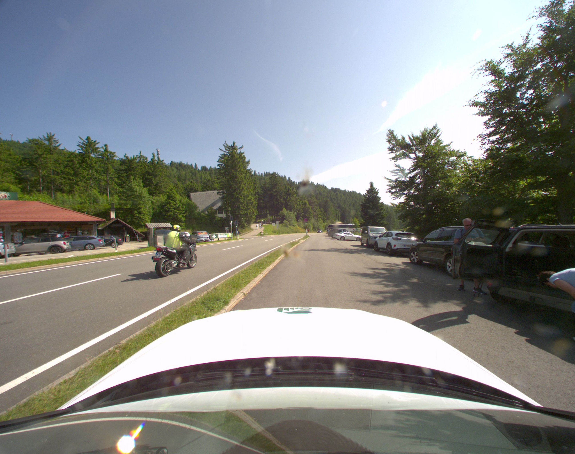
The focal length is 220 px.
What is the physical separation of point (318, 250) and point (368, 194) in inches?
1334

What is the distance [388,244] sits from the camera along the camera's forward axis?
13.5 metres

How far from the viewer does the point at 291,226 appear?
7781 centimetres

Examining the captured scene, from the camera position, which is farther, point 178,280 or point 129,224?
point 129,224

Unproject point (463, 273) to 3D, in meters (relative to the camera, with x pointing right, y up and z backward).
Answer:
(3.03, -0.83, -3.79)

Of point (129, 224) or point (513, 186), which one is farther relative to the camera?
point (129, 224)

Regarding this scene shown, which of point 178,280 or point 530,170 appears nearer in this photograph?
point 178,280

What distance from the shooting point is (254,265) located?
793cm

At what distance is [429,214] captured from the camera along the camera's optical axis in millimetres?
16247

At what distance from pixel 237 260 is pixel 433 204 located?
1463 cm

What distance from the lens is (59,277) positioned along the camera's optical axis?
6727mm

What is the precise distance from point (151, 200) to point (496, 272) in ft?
155

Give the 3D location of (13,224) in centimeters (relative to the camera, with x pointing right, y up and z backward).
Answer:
(-3113, 19, -2413)

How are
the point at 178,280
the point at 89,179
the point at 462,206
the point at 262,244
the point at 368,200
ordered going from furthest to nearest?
1. the point at 89,179
2. the point at 368,200
3. the point at 262,244
4. the point at 462,206
5. the point at 178,280

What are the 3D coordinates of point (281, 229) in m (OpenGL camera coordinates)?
(-3.02, -1.15, -65.19)

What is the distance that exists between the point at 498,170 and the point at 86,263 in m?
17.8

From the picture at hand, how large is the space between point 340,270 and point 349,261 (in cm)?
223

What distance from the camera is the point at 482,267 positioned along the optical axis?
4.03m

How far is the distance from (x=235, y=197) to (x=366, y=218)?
2838 cm

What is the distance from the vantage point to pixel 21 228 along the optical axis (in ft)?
85.5

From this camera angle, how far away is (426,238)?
9.00 meters

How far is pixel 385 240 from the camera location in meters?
14.1

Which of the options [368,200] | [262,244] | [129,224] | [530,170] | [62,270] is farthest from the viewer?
[368,200]
